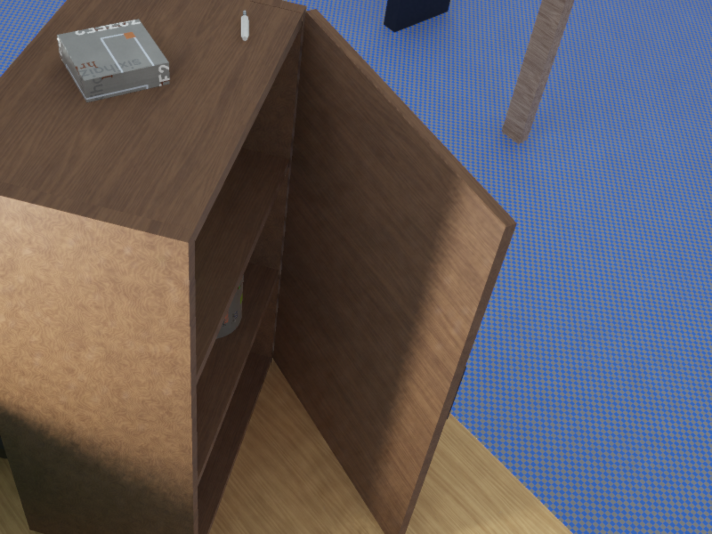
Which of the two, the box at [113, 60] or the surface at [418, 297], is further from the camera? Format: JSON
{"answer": "surface at [418, 297]"}
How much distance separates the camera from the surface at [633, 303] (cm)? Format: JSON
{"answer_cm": 281.4}
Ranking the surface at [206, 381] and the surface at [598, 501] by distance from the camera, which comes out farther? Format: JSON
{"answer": "surface at [598, 501]"}
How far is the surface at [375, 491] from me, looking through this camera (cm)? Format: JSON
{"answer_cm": 129.5}
